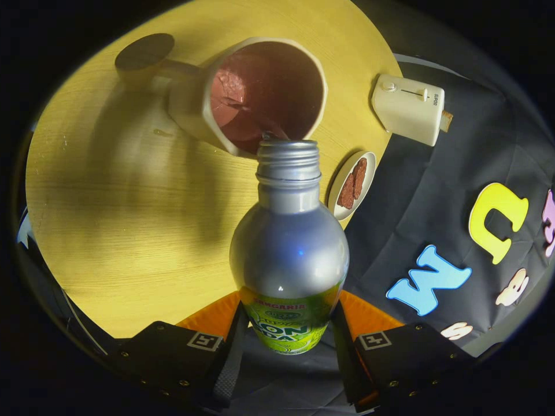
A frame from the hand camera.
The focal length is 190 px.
In the depth comparison of the cream toaster at (x=408, y=108) and the spot at pixel (x=322, y=231), the closer one is the spot at pixel (x=322, y=231).
The distance from the camera to the spot at pixel (x=291, y=318) is 85 millimeters.
Seen from the camera, the spot at pixel (x=184, y=271) lies at a depth of 248 millimeters.
Along the optical axis, the spot at pixel (x=213, y=204) is offset behind the spot at pixel (x=154, y=184) by 64 millimeters.
In this photo, of the spot at pixel (x=280, y=320) and the spot at pixel (x=425, y=312), the more distant one is the spot at pixel (x=425, y=312).
Going straight from the spot at pixel (x=322, y=231) to the cream toaster at (x=408, y=108) covers 396 millimeters.
